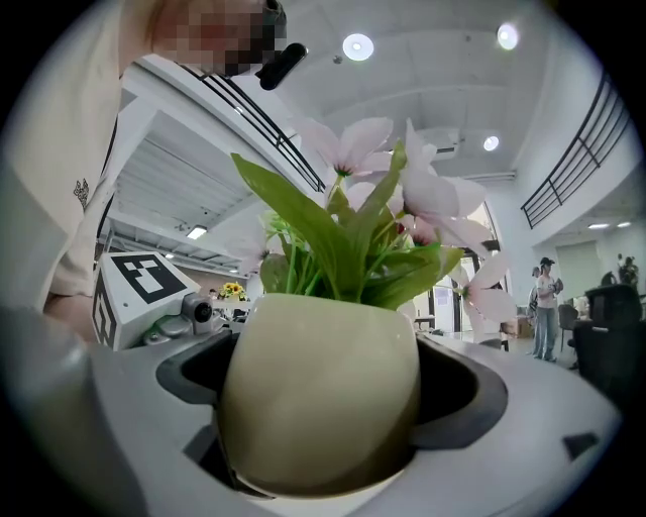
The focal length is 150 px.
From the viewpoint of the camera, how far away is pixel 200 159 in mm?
1263

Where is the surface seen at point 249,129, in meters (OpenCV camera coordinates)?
(-0.713, -1.283, 1.160)

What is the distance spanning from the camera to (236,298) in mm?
1188

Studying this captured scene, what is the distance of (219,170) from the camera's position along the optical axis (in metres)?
1.477

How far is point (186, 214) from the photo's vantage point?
7.280 ft

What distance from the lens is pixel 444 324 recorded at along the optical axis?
338.6 cm

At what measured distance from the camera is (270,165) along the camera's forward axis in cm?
154.5

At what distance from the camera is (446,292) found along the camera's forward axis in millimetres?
3644

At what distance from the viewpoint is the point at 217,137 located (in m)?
0.978

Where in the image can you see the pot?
(323, 385)

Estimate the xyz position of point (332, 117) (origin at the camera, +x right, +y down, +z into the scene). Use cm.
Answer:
(28.9, -370.5, 314.4)

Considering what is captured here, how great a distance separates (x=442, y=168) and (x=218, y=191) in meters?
6.076
